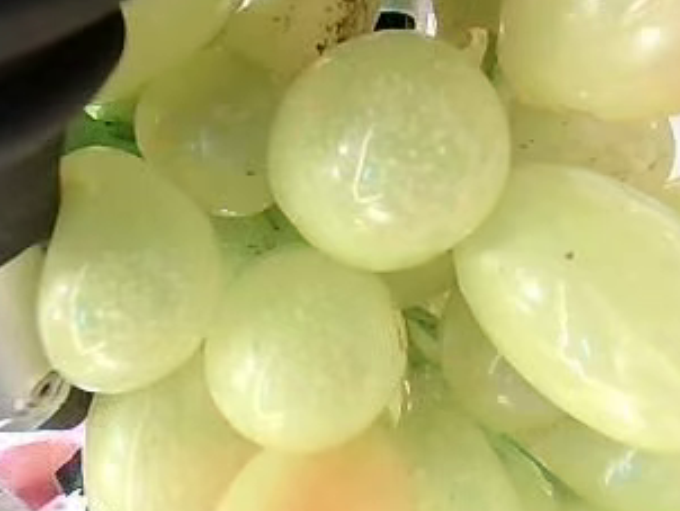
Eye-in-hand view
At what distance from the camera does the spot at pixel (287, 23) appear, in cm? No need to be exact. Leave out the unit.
9

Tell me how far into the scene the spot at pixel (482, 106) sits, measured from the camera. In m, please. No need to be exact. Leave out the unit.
0.07

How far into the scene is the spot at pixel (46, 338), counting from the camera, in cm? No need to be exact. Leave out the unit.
8

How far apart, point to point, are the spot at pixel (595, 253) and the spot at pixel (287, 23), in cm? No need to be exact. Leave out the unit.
5

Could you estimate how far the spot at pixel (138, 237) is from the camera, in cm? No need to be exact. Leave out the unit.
8

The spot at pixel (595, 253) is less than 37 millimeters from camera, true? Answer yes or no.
No

